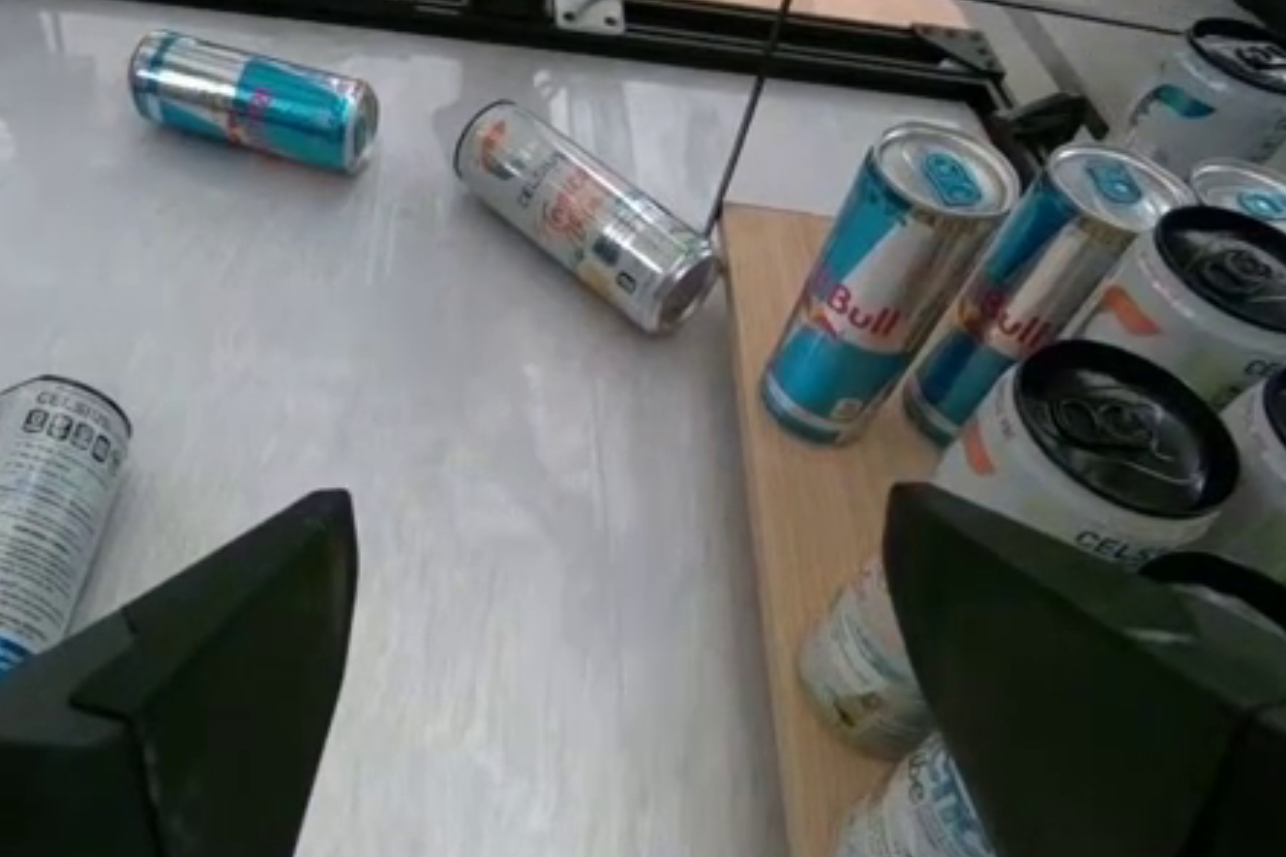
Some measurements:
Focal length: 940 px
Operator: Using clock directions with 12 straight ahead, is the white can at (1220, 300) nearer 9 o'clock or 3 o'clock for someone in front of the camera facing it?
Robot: 9 o'clock
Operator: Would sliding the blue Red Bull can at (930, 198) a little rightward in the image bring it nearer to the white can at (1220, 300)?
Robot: Yes
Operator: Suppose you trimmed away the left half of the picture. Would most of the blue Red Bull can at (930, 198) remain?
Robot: Yes
